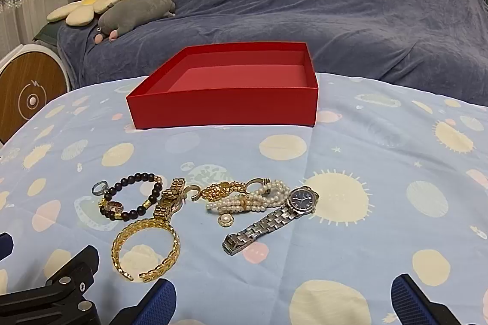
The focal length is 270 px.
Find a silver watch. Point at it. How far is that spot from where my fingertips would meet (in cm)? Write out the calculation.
Where the fingertips would meet: pixel (283, 273), depth ≈ 12.9 cm
Silver watch: pixel (276, 217), depth ≈ 21.1 cm
Ahead = object depth − fingertip depth = 21.1 − 12.9 = 8.2 cm
Right of the fingertips ≈ -0.5 cm
Down from the fingertips ≈ -2.3 cm
Straight-line distance = √(ahead² + right² + down²) = √(8.2² + (-0.5)² + (-2.3)²) = 8.5 cm
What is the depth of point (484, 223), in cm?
20.6
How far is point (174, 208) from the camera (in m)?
0.217
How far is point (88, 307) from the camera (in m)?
0.083
